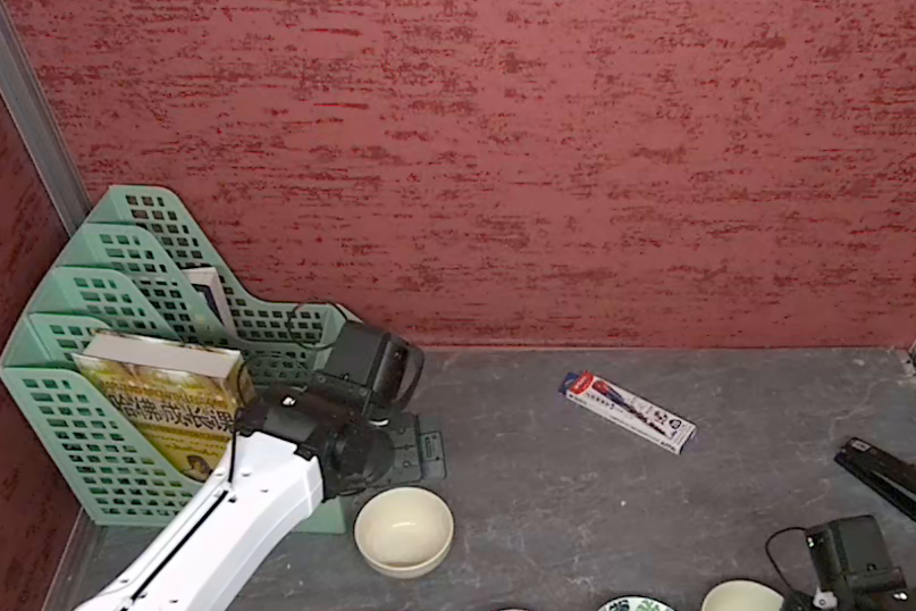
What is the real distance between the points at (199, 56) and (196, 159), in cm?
13.6
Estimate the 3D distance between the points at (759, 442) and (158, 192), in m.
0.86
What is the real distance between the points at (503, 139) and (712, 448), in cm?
49.3
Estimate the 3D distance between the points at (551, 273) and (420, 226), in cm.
19.6
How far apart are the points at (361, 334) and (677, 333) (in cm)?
70.5
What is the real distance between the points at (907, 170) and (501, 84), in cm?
52.6
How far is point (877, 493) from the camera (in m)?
1.08
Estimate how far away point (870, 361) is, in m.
1.23
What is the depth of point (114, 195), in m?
1.05
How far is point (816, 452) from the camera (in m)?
1.12
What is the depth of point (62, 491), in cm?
99.0
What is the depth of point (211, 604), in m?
0.50
